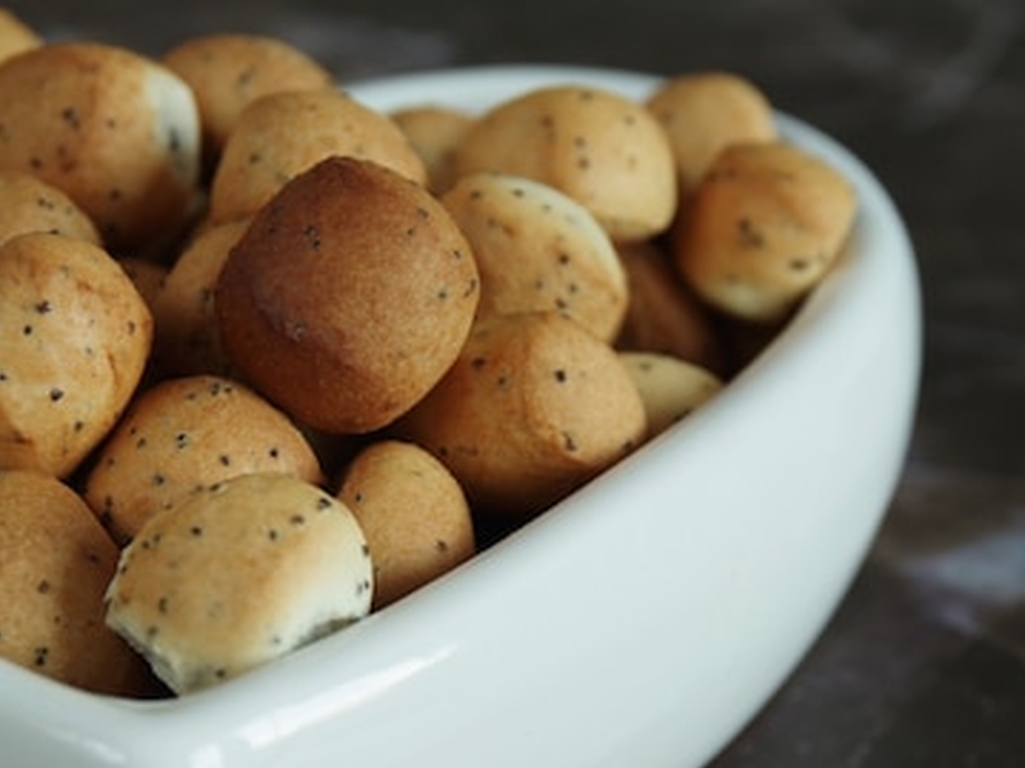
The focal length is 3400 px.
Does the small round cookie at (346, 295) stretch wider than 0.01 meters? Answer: Yes
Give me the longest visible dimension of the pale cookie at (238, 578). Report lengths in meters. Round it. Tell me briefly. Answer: It's 0.02 meters long.
